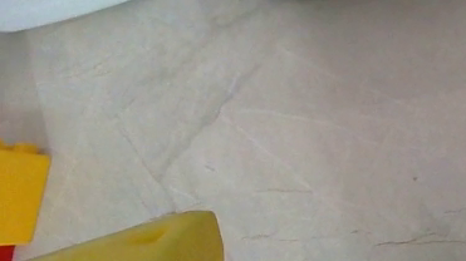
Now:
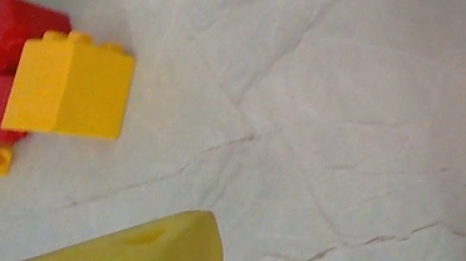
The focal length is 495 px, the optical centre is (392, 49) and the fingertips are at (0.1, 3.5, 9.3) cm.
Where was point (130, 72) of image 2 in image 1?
[49, 154]
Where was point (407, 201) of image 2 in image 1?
out of view
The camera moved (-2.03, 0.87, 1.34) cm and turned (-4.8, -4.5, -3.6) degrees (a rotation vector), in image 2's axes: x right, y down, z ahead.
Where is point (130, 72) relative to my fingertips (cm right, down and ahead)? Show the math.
In image 1: (49, 154)
Lens distortion: small
With the camera's turn undone = (49, 154) rotated by (4.8, 4.5, 3.6) degrees = (103, 88)
Parallax in x = 103 - 130 = -27 px
Pixels from centre = 103 - 392 = -289 px
Depth = (focal length × move right - pixels from centre × move ahead) / parallax = (495 × (-2.03) - (-289) × 1.34) / (-27) = (-1004.85 - (-387.26)) / (-27) = -617.59 / (-27) = 22.9 cm
Right of the camera = (x - centre x) × depth / focal length = (130 - 392) × 22.9 / 495 = -12.1 cm
Down from the camera = (y - centre y) × depth / focal length = (72 - 49) × 22.9 / 495 = 1.1 cm
From the fingertips = (right, down, depth) - fingertips = (-12.1, 1.1, 22.9) - (0.1, 3.5, 9.3) = (-12.2, -2.4, 13.6) cm
Between the fingers? no
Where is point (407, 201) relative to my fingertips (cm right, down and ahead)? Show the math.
In image 1: out of view, so can't triangulate
Depth by eye ≈ 17.0 cm
Right of the camera = (x - centre x) × depth / focal length = (407 - 392) × 17.0 / 495 = 0.5 cm
Down from the camera = (y - centre y) × depth / focal length = (201 - 49) × 17.0 / 495 = 5.2 cm
From the fingertips = (right, down, depth) - fingertips = (0.5, 5.2, 17.0) - (0.1, 3.5, 9.3) = (0.4, 1.7, 7.7) cm
Between the fingers? no
